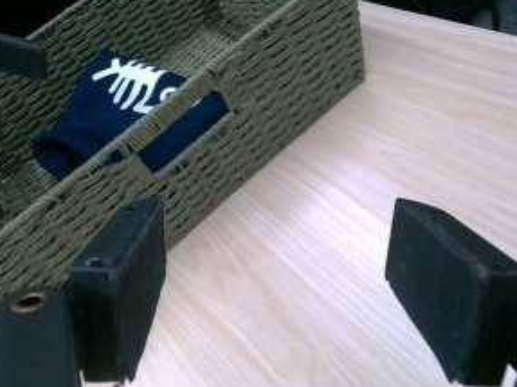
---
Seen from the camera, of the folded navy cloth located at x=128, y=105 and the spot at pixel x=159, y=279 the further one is the folded navy cloth located at x=128, y=105.
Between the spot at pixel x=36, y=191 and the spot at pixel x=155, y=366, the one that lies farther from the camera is the spot at pixel x=36, y=191.
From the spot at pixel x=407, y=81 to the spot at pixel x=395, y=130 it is 64 millimeters.
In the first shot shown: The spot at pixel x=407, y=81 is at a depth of 386 millimeters.
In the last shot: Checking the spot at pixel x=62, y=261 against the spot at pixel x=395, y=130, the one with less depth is the spot at pixel x=62, y=261.
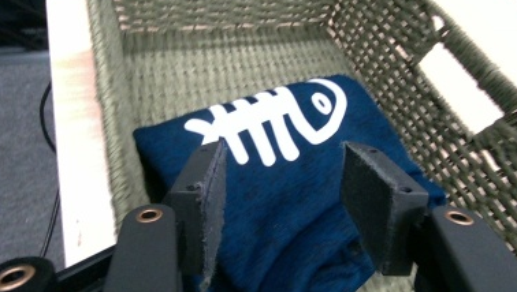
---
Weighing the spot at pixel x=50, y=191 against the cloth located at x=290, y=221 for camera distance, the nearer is the cloth located at x=290, y=221.
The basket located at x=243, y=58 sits 333 millimeters from the camera.
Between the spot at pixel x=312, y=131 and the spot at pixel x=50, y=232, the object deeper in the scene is the spot at pixel x=50, y=232.
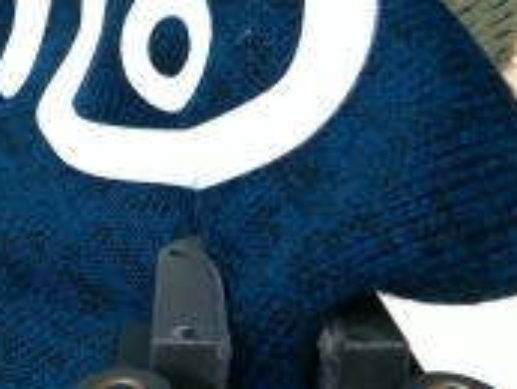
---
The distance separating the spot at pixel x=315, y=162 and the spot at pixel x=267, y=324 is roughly 22 millimeters.
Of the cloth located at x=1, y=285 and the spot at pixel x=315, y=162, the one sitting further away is the cloth located at x=1, y=285.
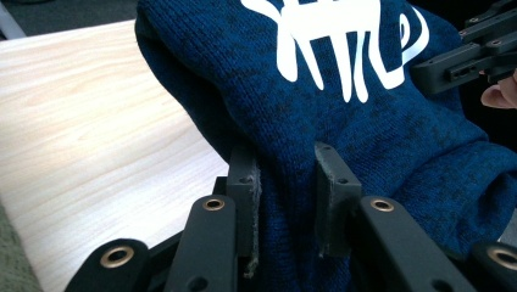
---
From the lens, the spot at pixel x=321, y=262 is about 94 millimeters away.
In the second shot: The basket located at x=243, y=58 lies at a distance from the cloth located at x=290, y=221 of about 209 millimeters.
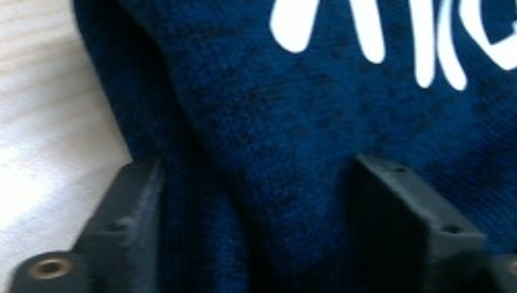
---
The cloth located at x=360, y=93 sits 103 millimeters from the camera.
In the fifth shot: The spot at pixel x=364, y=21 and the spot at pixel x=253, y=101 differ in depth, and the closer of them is the spot at pixel x=253, y=101.
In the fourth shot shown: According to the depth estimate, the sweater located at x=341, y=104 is 119 millimeters from the camera.
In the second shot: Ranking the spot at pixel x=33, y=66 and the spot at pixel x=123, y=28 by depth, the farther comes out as the spot at pixel x=33, y=66.
